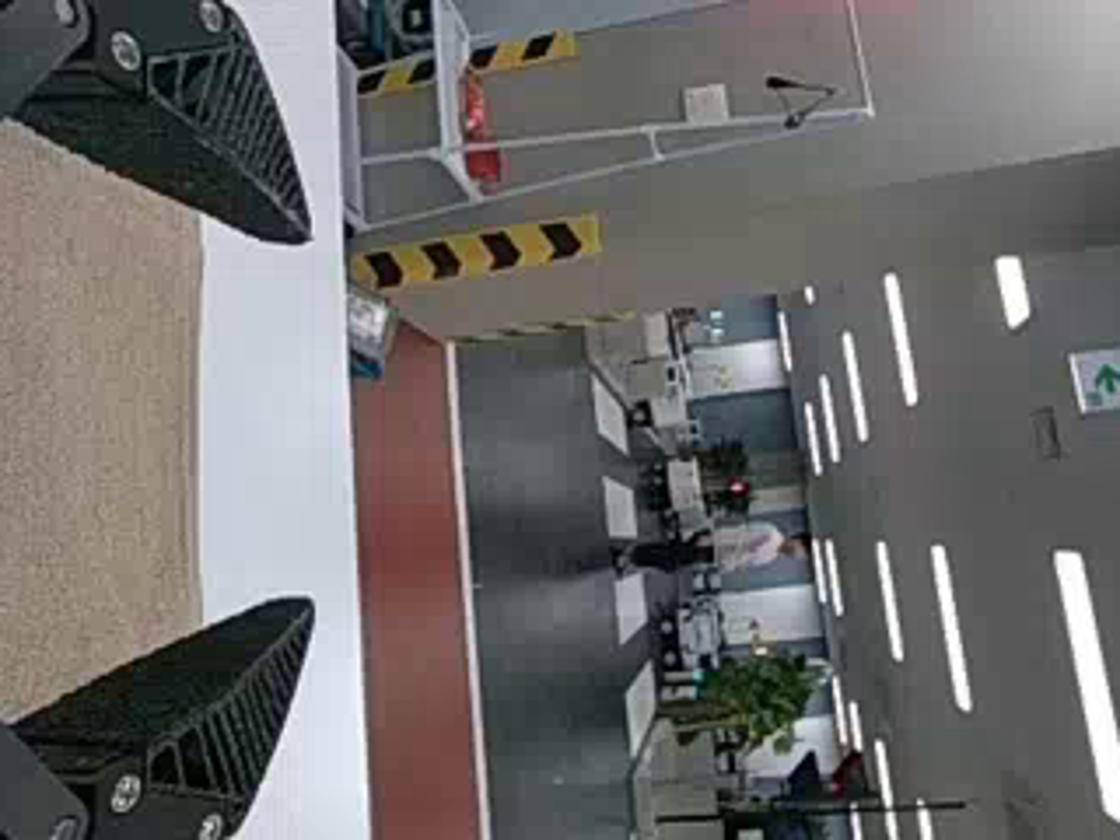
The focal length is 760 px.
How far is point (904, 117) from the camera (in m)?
2.13
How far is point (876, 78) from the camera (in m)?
2.16
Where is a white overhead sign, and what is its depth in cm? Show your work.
Location: (1107, 369)
Opposite edges: (1105, 352), (1115, 410)
Span in the image = √((1115 - 1105)² + (410 - 352)²) = 59 px
Actual span ≈ 22.1 cm
Depth = focal length × actual span / span in the image = 760 × 22.1 / 59 = 284.7 cm
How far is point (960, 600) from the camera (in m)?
5.68
